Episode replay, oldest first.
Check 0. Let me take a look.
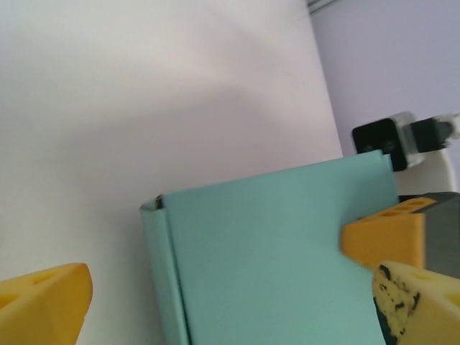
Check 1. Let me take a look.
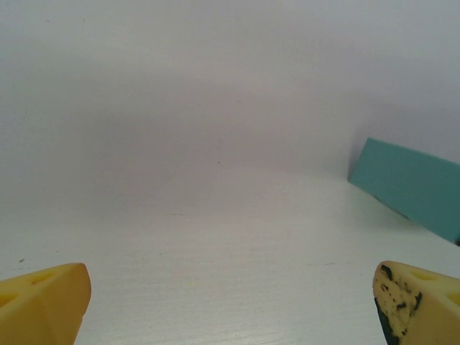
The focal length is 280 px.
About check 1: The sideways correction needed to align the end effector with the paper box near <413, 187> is 5in to the right.
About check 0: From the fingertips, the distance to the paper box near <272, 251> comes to 2in.
